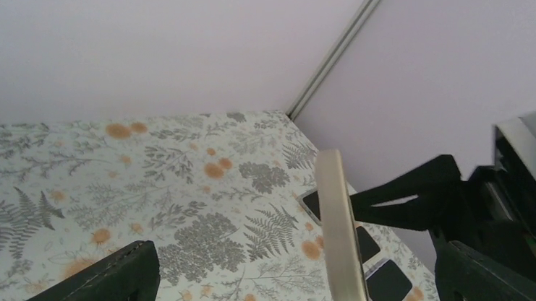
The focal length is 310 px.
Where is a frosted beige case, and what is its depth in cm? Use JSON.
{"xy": [343, 260], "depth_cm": 11.5}
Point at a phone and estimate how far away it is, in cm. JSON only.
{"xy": [389, 284], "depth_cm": 62.5}
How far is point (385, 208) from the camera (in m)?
0.216
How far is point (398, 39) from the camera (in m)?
0.793
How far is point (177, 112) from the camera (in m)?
0.662
